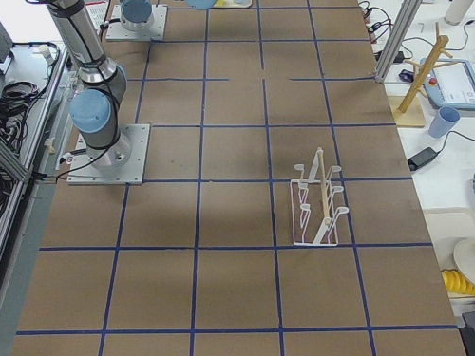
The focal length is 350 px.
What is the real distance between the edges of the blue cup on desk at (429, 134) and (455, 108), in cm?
12.5
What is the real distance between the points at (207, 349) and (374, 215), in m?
0.648
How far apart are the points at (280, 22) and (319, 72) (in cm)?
36.8
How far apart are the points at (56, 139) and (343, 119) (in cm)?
184.1
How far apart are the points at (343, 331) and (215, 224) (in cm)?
47.5
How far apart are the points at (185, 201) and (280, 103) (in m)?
0.546
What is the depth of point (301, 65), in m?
1.460
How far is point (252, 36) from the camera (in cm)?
155.9
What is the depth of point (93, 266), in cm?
103.6
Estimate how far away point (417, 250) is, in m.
1.052
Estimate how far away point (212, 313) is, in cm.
96.8
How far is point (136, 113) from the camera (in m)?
1.335
